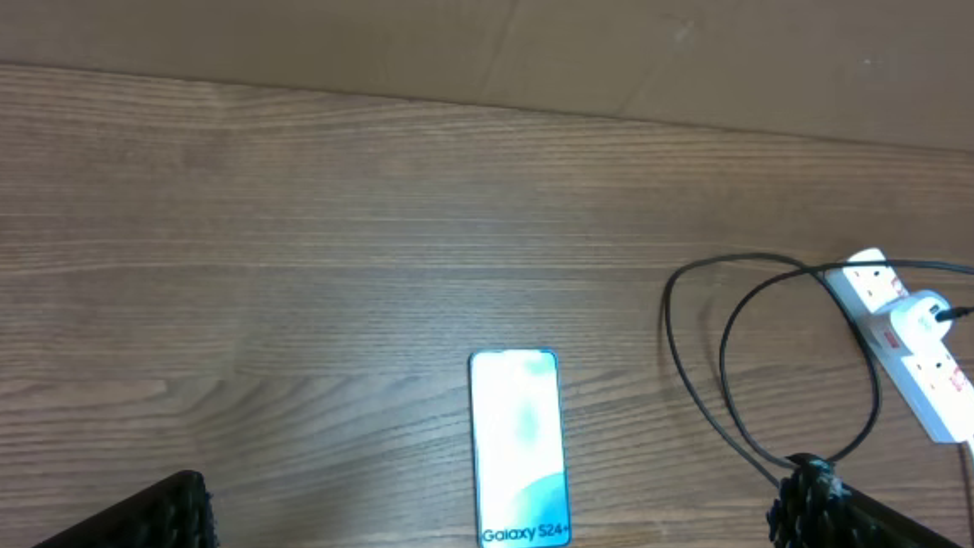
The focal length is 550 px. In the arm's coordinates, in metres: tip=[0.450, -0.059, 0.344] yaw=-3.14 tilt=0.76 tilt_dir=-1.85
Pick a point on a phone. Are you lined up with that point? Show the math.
Phone: at (523, 509)
Spot straight below the gripper: (357, 467)
Offset right in the picture ≈ 0.130 m
Offset up in the picture ≈ -0.031 m
Picture right, in the arm's axes = (cos(yaw), sin(yaw)) = (cos(-3.14), sin(-3.14)) = (-1.000, -0.002)
Picture up, in the arm's axes = (-sin(yaw), cos(yaw)) = (0.002, -1.000)
Move = offset right × picture right + offset up × picture up = 0.130 × (-1.000, -0.002) + (-0.031) × (0.002, -1.000) = (-0.130, 0.031) m
New position = tip + move = (0.450, -0.059) + (-0.130, 0.031) = (0.320, -0.028) m
Length of the move = √((-0.130)² + 0.031²) = 0.134 m
Lined up (within 0.02 m)? 0.134 ≥ 0.02, so no
